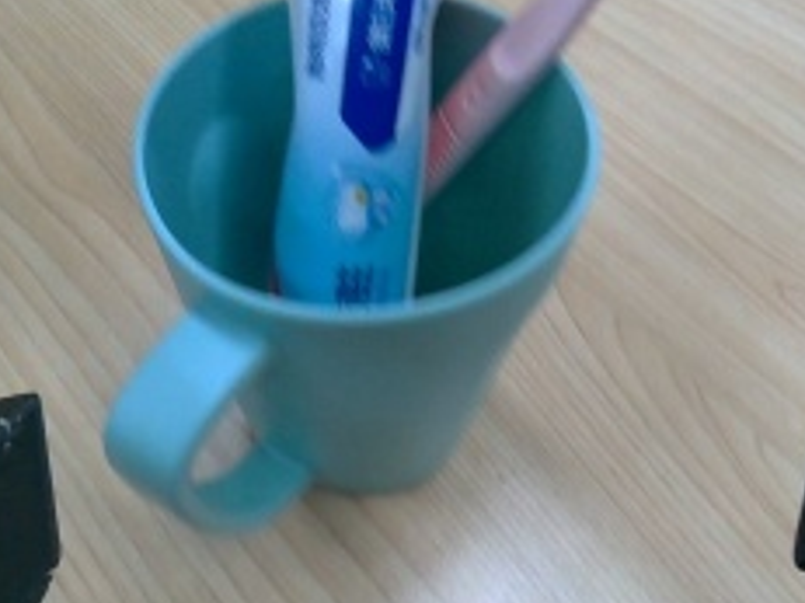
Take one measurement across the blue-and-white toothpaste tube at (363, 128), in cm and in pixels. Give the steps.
True span ≈ 2.4 cm
Edge pixels: (295, 125), (424, 132)
Apparent span = √((424 - 295)² + (132 - 125)²) = 129 px
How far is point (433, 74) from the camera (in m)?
0.174
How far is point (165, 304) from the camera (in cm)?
24.5
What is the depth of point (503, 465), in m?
0.216
